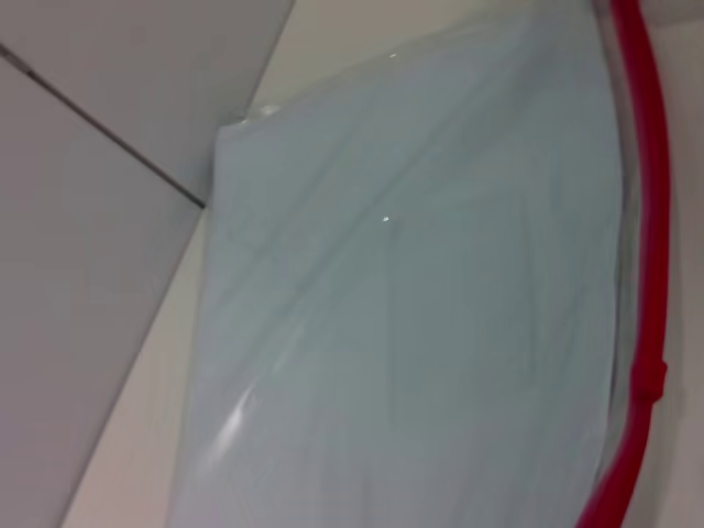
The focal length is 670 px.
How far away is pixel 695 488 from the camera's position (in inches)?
8.10

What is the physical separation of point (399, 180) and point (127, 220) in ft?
0.495

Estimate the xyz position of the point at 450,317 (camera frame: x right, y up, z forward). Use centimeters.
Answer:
(4.4, -2.1, 27.6)

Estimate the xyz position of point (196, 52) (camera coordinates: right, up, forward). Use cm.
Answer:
(-8.5, 12.4, 38.8)

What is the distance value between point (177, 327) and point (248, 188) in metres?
0.089

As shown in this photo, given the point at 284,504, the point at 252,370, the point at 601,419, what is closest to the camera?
the point at 601,419

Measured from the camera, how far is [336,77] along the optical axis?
0.394m

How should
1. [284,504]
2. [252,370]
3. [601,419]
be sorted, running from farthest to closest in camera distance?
[252,370], [284,504], [601,419]

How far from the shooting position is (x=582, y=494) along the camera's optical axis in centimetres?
22.4

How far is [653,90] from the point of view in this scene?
0.907ft

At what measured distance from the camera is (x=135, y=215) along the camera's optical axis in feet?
1.208

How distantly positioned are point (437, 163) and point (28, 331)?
8.33 inches

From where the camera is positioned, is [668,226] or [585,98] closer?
[668,226]

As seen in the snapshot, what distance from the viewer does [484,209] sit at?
290mm

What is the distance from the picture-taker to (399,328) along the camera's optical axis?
0.942 feet

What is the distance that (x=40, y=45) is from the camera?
1.035 ft

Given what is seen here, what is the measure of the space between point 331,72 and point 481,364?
0.216 m

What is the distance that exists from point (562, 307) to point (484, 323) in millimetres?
30

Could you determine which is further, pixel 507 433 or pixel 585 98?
pixel 585 98

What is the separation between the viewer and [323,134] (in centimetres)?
37.4

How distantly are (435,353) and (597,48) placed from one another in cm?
15.4

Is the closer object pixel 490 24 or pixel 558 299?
pixel 558 299

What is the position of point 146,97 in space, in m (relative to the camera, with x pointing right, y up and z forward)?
(-0.107, 0.092, 0.365)
